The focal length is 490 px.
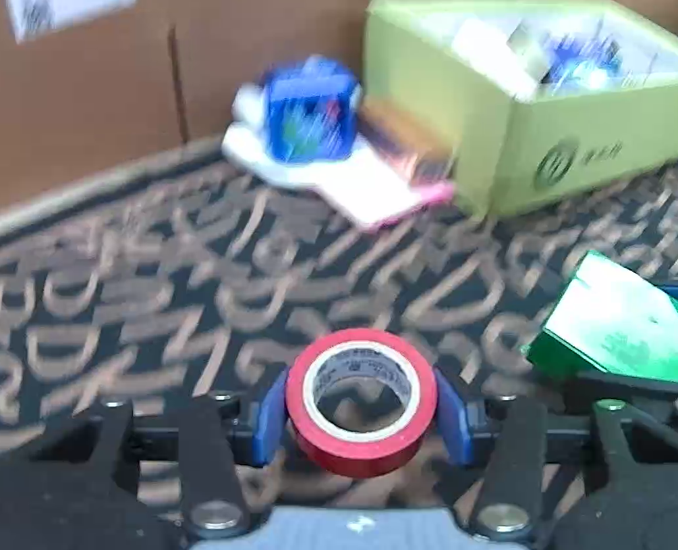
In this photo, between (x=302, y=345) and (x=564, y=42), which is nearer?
(x=302, y=345)

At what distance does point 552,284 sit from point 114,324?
0.754 feet

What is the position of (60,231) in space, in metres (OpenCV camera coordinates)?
(-0.176, -0.026, 0.273)

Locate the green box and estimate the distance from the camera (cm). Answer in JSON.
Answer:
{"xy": [615, 323], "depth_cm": 16.3}

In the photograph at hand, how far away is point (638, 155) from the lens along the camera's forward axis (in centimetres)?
32.2

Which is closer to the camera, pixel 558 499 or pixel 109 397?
pixel 558 499

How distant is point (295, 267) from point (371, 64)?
18.9 cm

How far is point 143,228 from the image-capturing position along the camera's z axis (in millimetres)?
277

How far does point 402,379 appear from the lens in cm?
14.7

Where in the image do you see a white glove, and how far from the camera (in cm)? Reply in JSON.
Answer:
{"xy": [358, 185], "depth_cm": 30.0}

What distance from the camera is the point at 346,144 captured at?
0.312 meters

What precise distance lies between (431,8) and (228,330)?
0.289m

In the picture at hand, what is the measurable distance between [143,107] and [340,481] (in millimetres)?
276

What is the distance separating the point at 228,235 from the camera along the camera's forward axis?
274mm

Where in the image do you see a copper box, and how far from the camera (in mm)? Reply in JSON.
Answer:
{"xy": [404, 139], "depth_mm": 294}

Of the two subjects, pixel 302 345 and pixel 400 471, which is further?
pixel 302 345

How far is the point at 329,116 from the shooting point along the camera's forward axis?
29.7 cm

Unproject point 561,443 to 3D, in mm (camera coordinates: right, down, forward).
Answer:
(46, 36, 91)

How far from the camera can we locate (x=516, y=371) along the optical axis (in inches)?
8.32

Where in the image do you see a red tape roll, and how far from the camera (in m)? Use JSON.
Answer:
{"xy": [365, 454], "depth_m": 0.122}

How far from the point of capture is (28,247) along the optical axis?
0.263 meters
